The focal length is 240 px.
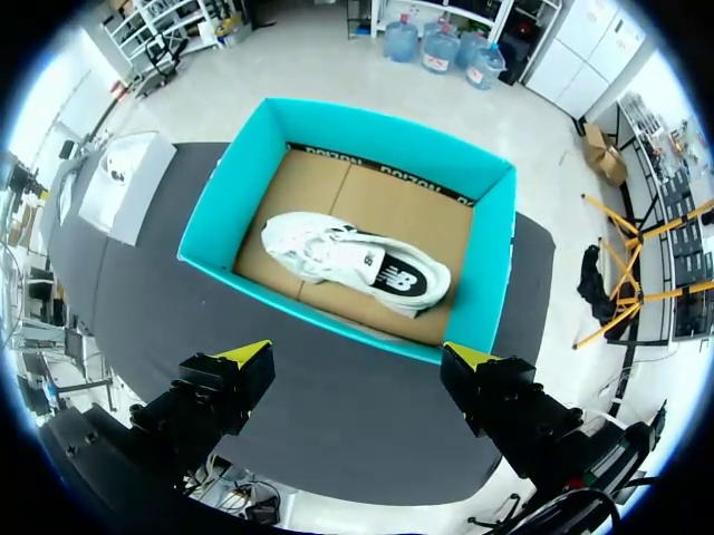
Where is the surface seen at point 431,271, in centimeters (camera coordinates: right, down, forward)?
(10.0, 1.2, 32.0)

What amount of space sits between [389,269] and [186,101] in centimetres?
271.5

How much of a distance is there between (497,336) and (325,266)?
33.7 cm

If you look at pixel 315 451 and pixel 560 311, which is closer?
pixel 315 451

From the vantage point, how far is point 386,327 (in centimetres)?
37.1

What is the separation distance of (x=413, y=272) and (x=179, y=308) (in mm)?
465

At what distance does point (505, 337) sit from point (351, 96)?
1.730 metres

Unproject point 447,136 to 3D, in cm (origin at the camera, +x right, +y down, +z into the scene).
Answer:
(12.1, -17.3, 27.4)

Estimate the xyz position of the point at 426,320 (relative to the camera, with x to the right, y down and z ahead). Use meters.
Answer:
(0.111, 0.095, 0.372)

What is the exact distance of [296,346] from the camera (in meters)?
0.373

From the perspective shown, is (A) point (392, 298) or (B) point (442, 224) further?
(B) point (442, 224)

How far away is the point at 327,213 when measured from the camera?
0.409 meters

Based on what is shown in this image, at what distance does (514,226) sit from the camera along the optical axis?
1.362 feet

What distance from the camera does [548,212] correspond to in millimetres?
1244

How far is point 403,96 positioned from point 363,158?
1.478 m

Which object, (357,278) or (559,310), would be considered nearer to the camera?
(357,278)

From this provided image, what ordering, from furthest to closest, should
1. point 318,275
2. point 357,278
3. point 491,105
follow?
point 491,105 → point 318,275 → point 357,278

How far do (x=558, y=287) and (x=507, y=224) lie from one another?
56.82 inches

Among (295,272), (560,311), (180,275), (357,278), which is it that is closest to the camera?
(357,278)

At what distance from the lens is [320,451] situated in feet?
1.097

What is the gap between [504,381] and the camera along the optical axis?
0.210ft

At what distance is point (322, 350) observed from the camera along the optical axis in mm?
372

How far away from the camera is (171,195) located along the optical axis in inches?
17.00
